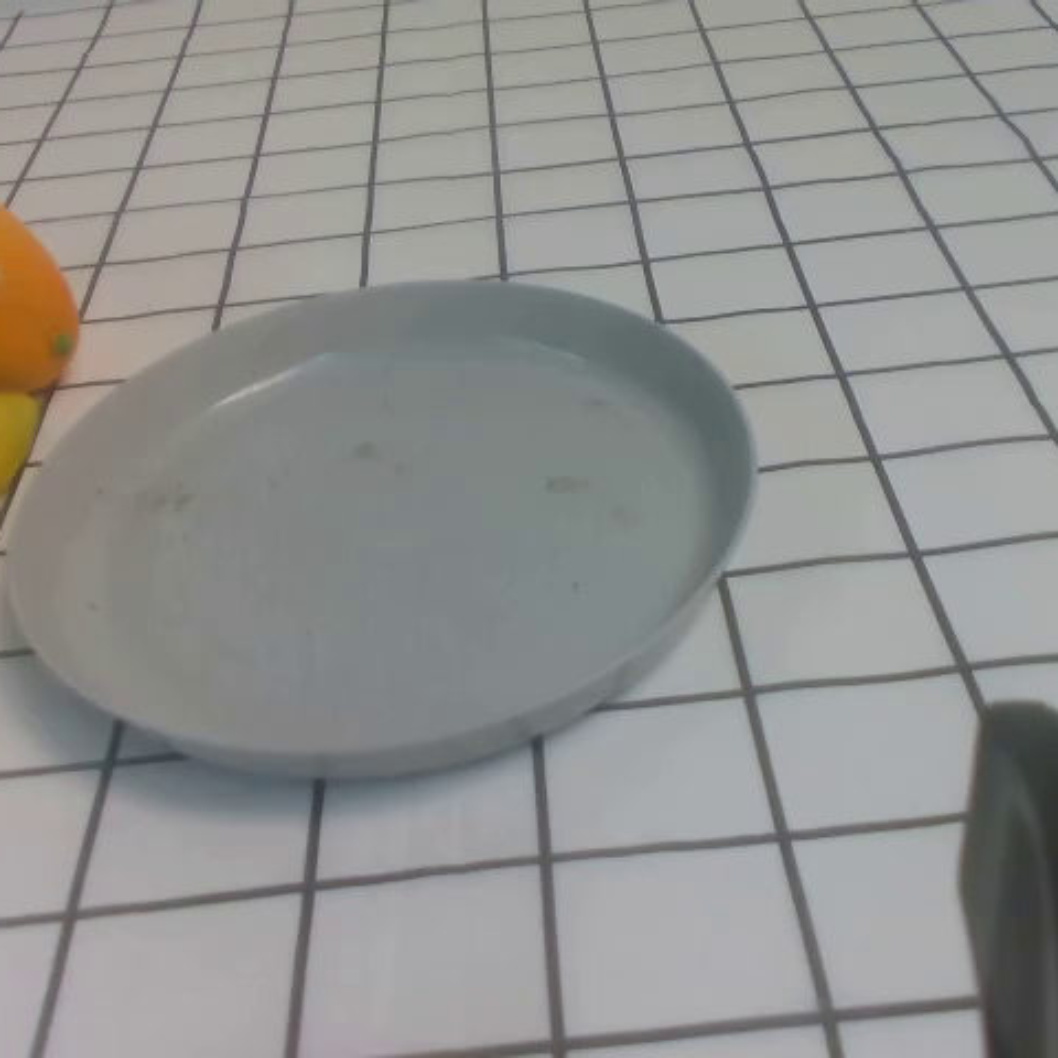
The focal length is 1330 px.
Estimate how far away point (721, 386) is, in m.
0.366
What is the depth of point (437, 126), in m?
0.541
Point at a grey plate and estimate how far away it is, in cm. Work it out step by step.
Position in the image: (384, 519)
Endpoints: (7, 585), (753, 478)
Size in the image = √((753 − 7)² + (585 − 478)²) = 754 px
Physical size ≈ 19.0 cm
Depth = focal length × physical size / size in the image = 1330 × 19.0 / 754 = 33.5 cm
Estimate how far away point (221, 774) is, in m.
0.303
